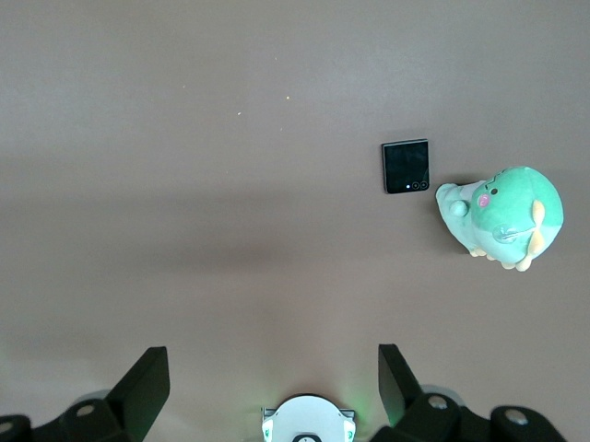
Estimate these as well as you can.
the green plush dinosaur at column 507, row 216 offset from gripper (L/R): Right 26.7 centimeters.
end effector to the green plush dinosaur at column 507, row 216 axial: 26.8 centimeters.
